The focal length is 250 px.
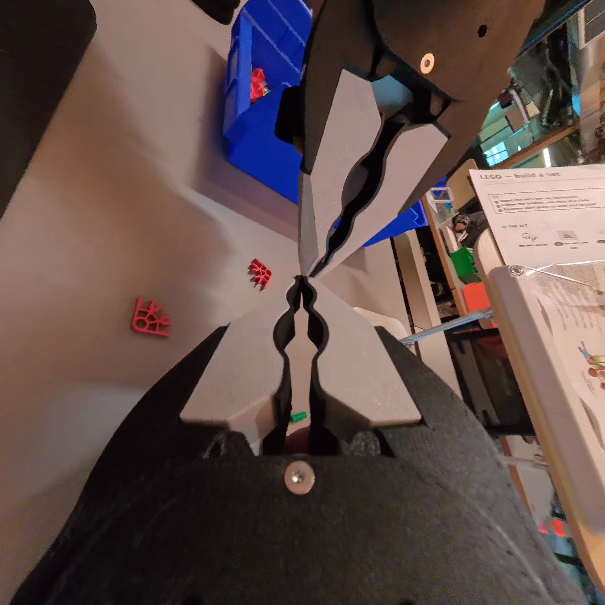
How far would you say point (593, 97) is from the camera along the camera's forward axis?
4335 millimetres

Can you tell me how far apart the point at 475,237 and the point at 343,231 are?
8.127 ft

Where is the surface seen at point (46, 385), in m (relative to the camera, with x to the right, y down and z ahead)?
(-0.132, 0.043, 0.131)

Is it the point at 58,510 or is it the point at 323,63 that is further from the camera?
the point at 58,510

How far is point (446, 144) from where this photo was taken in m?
0.126

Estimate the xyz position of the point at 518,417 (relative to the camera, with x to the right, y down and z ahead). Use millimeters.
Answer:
(930, 493, 1092)

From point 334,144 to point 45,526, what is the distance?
0.219 meters

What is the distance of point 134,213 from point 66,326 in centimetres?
9.3

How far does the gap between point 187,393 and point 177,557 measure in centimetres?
3.6

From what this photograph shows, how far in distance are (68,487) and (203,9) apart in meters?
0.524

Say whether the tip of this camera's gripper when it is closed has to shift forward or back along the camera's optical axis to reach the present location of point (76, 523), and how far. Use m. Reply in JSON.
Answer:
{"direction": "back", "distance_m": 0.106}

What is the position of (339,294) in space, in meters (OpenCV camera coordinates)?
(0.050, -0.011, 0.345)

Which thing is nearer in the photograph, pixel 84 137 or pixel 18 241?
pixel 18 241

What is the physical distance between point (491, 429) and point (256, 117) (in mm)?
1493

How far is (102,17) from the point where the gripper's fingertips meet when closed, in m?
0.306

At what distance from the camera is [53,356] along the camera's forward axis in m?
0.136

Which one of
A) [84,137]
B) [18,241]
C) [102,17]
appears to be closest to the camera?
[18,241]

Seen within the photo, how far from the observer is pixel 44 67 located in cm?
16.6

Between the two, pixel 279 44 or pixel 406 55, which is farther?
pixel 279 44

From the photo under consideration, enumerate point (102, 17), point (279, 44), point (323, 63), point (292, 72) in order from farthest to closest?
point (292, 72)
point (279, 44)
point (102, 17)
point (323, 63)

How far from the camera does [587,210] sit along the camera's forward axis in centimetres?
28.9

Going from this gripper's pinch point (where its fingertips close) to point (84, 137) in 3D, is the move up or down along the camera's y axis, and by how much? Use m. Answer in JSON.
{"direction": "up", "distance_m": 0.104}

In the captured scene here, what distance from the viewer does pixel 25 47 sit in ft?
0.520

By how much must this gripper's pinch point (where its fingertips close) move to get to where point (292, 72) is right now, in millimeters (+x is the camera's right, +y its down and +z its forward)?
(-14, -314, 209)

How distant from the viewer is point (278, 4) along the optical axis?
30.5cm

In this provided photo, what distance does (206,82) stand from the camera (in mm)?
294

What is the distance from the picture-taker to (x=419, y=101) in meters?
0.120
